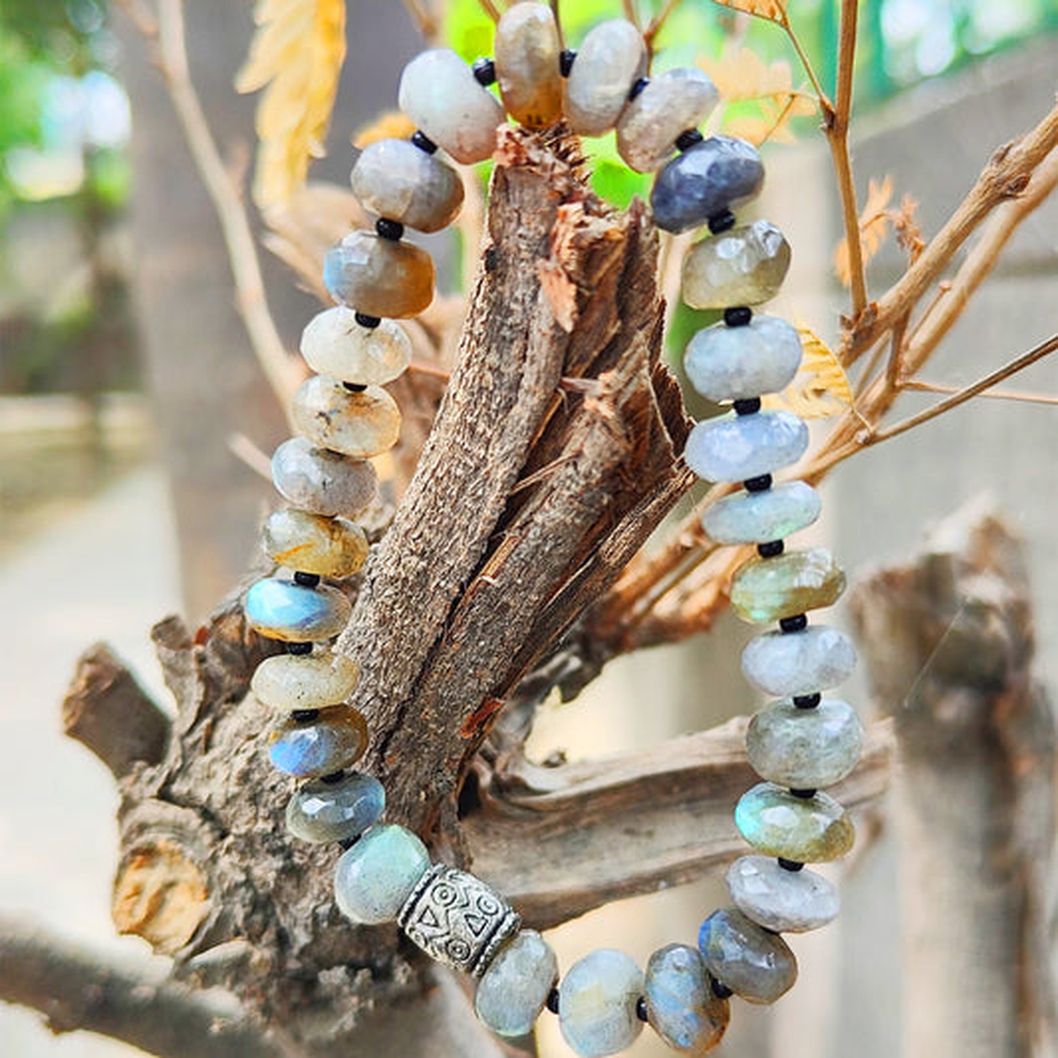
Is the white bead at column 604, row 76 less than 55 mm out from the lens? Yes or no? No.
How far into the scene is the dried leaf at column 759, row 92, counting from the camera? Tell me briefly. It's roughly 118 mm from the lens.
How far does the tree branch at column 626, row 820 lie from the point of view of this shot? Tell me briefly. I'd estimate 133 mm.
